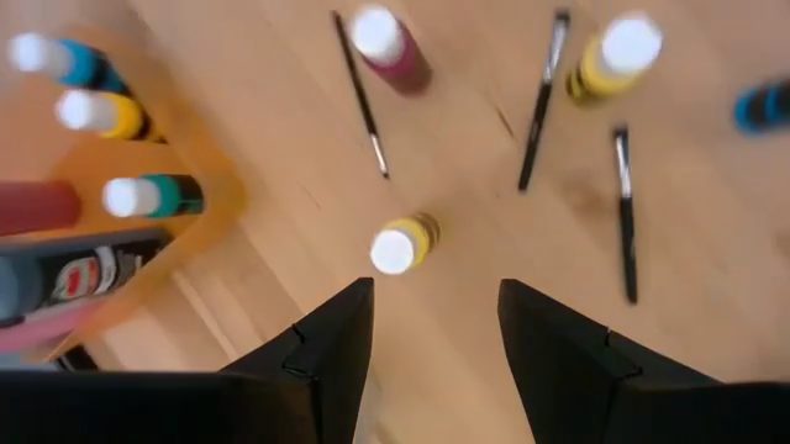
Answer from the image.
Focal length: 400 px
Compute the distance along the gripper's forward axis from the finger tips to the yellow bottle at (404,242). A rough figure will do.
0.12 m more.
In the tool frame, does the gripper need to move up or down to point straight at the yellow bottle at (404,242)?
It's down.
